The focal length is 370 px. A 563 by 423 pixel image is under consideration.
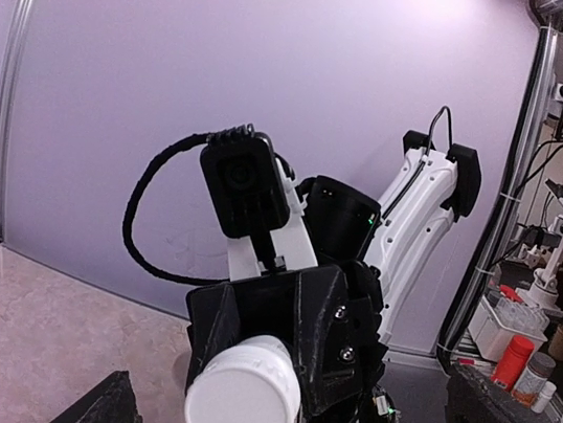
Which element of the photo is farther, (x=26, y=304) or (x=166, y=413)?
(x=26, y=304)

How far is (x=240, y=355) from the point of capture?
92 millimetres

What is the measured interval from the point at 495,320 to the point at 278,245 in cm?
70.5

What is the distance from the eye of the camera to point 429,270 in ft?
2.120

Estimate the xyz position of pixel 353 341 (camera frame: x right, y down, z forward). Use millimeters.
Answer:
(34, 62, 167)

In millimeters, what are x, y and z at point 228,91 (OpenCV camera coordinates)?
(-90, -202, 600)

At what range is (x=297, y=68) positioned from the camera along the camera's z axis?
0.581 m

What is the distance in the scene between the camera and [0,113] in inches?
24.21

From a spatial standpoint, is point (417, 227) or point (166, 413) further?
point (166, 413)

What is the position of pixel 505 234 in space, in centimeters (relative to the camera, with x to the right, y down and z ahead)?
(40.9, 4.1, 59.0)

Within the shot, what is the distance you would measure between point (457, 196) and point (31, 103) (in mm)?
797

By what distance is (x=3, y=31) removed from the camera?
0.547m

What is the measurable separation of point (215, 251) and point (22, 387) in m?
0.410

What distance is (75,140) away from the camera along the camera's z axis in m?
0.643

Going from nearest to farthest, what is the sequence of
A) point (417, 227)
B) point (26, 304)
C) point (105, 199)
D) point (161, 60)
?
point (417, 227) → point (26, 304) → point (161, 60) → point (105, 199)

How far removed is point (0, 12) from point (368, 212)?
78.7 centimetres

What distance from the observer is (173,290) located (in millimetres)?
699

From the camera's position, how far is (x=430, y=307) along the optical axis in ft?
2.175

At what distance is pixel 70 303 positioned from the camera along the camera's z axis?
548 mm

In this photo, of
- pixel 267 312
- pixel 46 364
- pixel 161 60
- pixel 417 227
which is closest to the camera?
pixel 267 312

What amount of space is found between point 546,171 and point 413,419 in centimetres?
49.5

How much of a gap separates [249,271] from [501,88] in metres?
0.595
